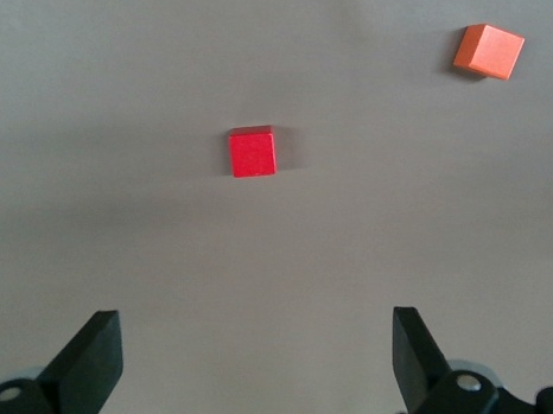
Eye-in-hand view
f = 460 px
Q: Sweeping the orange cube seen at (489, 50) closer to the red block seen at (252, 144): fingers go on which side of the orange cube seen at (489, 50), right or left, in the camera view?
(1) right (2) left
A: (1)
Q: Starting your eye at the red block seen at (252, 144) in the image and moving it to the orange cube seen at (489, 50), does your gaze move right or left?
(1) right (2) left
A: (1)
